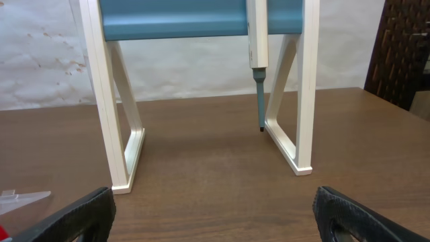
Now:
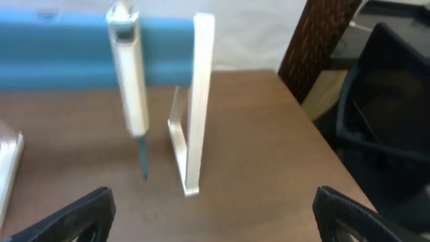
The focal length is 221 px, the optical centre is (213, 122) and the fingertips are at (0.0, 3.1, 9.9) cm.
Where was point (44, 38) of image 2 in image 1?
out of view
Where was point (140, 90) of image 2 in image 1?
[265, 25]
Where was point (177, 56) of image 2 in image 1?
[290, 4]
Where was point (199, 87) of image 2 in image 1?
[310, 31]
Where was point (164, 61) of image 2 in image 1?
[280, 10]
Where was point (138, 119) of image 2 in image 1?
[264, 54]
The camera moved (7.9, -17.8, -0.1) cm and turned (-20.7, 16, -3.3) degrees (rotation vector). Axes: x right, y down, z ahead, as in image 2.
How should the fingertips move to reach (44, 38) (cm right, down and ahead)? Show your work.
Same point in image 1: out of view, so can't triangulate
Depth by eye ≈ 19.0 cm
Right of the camera ≈ -14.7 cm
Down from the camera ≈ -7.3 cm
Offset = (right, down, depth) − fingertips = (-14.7, -7.3, 19.0) − (0.0, 3.1, 9.9) = (-14.7, -10.4, 9.1) cm
Is that point where the fingertips would close? no
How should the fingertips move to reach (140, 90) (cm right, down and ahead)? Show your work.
Same point in image 1: (265, 25)
Lens distortion: small
Without the rotation = (265, 25) rotated by (20.7, -16, 3.3) degrees = (216, -86)
Parallax in y = -86 − 90 = -176 px
Pixels from centre = -86 − 122 = -208 px
Depth = (focal length × move down − pixels from centre × move ahead) / parallax = (221 × (-17.8) − (-208) × (-0.1)) / (-176) = (-3933.8 − 20.8) / (-176) = -3954.6 / (-176) = 22.5 cm
Right of the camera = (x − centre x) × depth / focal length = (140 − 213) × 22.5 / 221 = -7.4 cm
Down from the camera = (y − centre y) × depth / focal length = (90 − 122) × 22.5 / 221 = -3.3 cm
Offset = (right, down, depth) − fingertips = (-7.4, -3.3, 22.5) − (0.0, 3.1, 9.9) = (-7.4, -6.4, 12.6) cm
Is that point where the fingertips would close? no
